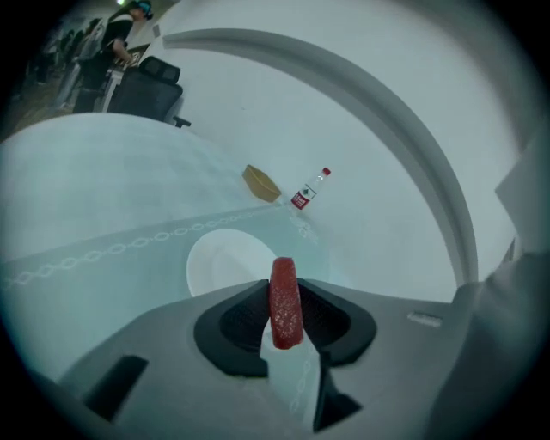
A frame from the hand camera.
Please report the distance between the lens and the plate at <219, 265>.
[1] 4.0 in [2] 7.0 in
2
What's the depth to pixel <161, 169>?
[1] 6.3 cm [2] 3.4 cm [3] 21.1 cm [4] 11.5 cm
3
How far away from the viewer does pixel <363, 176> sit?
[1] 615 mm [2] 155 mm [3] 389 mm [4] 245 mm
1
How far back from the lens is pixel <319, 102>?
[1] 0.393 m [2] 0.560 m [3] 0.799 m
2
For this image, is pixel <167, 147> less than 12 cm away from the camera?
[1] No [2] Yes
1
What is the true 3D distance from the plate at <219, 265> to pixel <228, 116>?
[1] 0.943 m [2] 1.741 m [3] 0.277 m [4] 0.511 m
1
